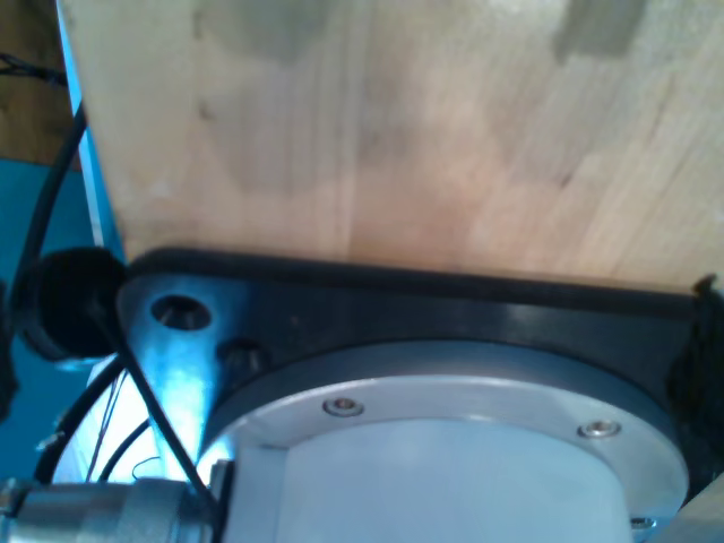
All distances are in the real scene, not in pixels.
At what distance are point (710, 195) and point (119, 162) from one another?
0.100m

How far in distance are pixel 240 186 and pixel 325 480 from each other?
2.40 inches

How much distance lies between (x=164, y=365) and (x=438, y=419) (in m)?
0.062

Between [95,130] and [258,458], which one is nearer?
[95,130]

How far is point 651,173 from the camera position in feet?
0.375

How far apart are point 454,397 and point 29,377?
1149 millimetres

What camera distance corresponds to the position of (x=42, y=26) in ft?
3.594

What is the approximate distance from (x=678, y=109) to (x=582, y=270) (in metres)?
0.038

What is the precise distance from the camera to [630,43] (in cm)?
9.7

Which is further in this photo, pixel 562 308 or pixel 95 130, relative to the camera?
pixel 562 308

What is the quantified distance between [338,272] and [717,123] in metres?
0.069

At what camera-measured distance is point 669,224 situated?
4.84 inches

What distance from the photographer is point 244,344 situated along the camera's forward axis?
14.8 centimetres

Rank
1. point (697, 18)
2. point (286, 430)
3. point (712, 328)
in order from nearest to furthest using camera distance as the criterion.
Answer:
point (697, 18) → point (712, 328) → point (286, 430)

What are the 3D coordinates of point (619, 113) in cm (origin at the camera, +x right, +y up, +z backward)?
(4.0, 2.5, -10.6)

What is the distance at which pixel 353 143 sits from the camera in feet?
0.367

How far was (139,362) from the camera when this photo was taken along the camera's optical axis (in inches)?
6.08

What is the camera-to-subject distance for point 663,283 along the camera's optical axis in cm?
13.5

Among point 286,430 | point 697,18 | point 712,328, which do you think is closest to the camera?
point 697,18

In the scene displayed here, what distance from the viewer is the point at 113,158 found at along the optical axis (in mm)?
117

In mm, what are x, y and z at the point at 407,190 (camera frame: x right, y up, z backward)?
(8, 15, -119)

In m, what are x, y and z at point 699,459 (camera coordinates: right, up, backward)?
(0.087, -0.047, -0.178)
